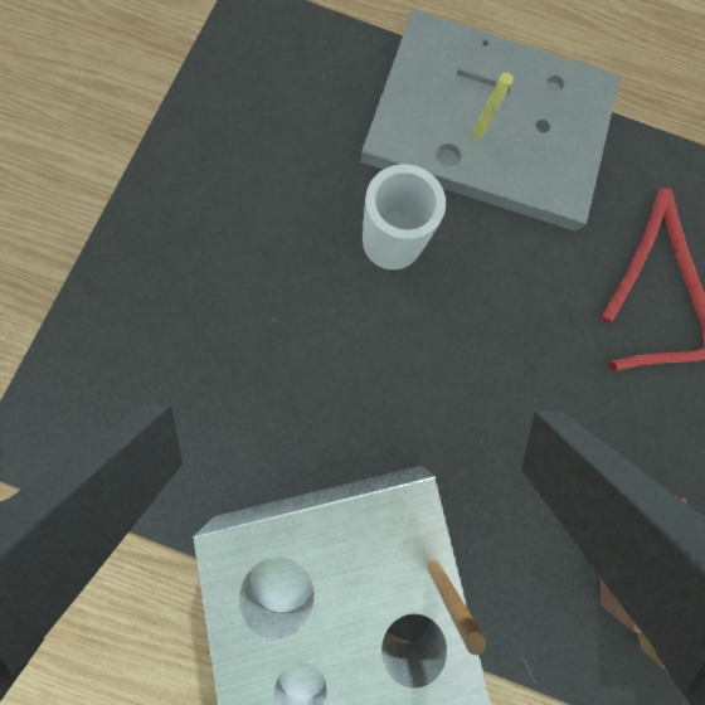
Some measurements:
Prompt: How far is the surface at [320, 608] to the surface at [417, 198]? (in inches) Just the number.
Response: 8

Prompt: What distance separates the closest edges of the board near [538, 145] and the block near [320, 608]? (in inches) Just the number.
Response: 6

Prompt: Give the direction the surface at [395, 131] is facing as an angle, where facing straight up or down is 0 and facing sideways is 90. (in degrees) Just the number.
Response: 0

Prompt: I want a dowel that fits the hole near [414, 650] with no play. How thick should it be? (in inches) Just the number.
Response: 1

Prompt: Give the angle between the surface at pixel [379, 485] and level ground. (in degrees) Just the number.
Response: 89

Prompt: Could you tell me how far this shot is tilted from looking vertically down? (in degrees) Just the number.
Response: 8

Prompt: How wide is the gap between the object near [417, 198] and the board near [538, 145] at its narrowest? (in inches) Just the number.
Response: 1

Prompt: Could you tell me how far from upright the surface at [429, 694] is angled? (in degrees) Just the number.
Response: 90

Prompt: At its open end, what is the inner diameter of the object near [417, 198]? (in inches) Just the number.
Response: 1

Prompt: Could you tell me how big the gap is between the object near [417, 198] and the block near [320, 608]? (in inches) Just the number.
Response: 4

